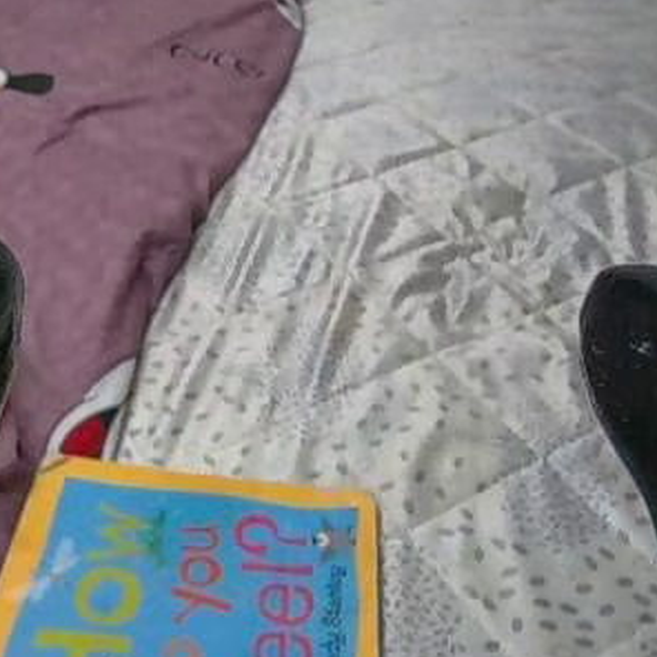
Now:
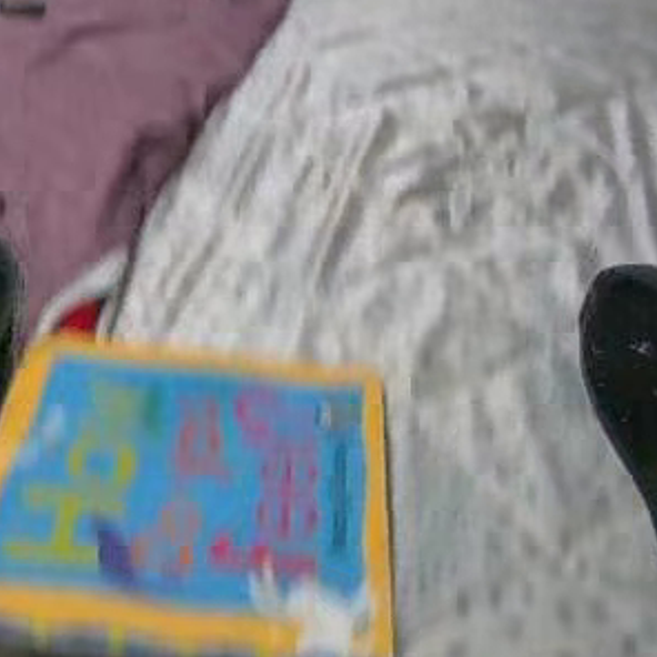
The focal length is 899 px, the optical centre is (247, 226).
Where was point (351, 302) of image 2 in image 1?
[349, 412]
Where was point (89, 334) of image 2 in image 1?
[97, 452]
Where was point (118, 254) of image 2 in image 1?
[125, 362]
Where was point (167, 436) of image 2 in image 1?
[171, 567]
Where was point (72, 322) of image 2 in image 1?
[80, 438]
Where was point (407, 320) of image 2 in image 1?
[402, 432]
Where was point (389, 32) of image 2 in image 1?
[391, 97]
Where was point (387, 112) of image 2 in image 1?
[388, 192]
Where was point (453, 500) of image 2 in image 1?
[443, 632]
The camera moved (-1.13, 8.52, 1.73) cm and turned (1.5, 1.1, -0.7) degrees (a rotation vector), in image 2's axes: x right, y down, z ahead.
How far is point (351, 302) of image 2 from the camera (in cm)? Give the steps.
Same point in image 1: (349, 412)
Lens distortion: small
Corrected for the turn = (349, 412) rotated by (-1.5, -1.1, 0.7) degrees = (330, 437)
Disparity in y = 437 - 302 = 135 px
Pixels from centre = 437 - 226 = 211 px
Depth = (focal length * move down - pixels from centre * move ahead) / disparity = (899 * 8.52 - 211 * 1.73) / 135 = (7659.48 - 365.03) / 135 = 7294.45 / 135 = 54.0 cm
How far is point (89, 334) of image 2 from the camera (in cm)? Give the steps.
Same point in image 1: (97, 452)
Lens distortion: small
Corrected for the turn = (97, 452) rotated by (-1.5, -1.1, 0.7) degrees = (75, 476)
Disparity in y = 476 - 334 = 142 px
Pixels from centre = 476 - 226 = 250 px
Depth = (focal length * move down - pixels from centre * move ahead) / disparity = (899 * 8.52 - 250 * 1.73) / 142 = (7659.48 - 432.5) / 142 = 7226.98 / 142 = 50.9 cm
